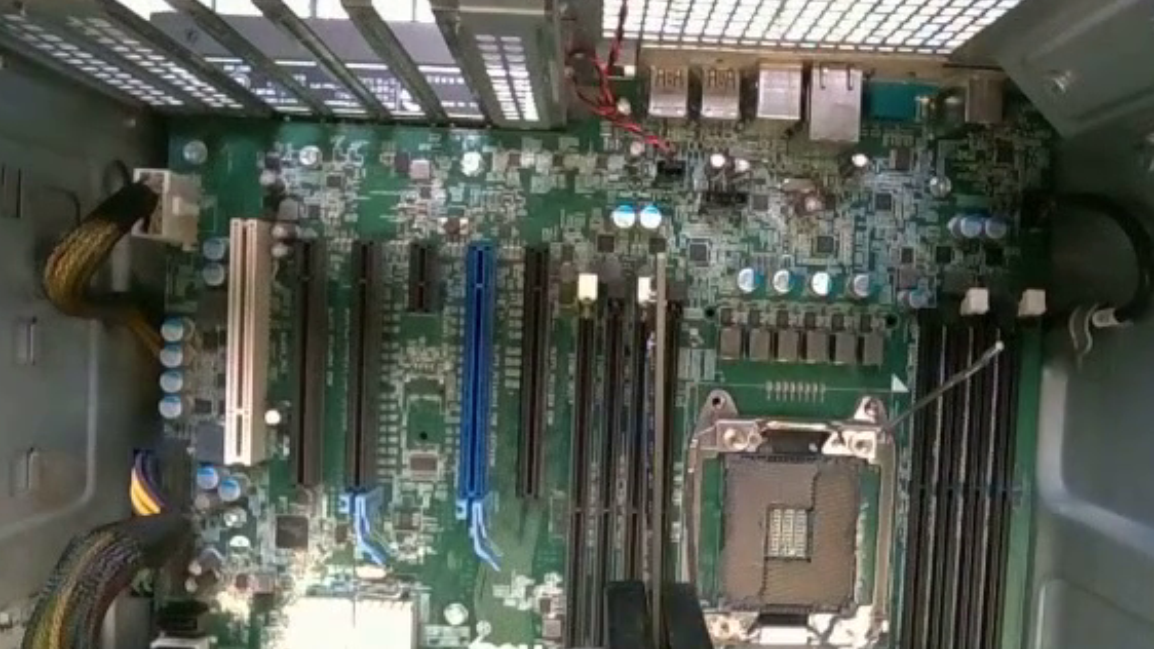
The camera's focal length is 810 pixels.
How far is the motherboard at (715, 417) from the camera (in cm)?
29.4
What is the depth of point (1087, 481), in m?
0.273
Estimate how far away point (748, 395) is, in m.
0.296
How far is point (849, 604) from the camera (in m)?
0.297
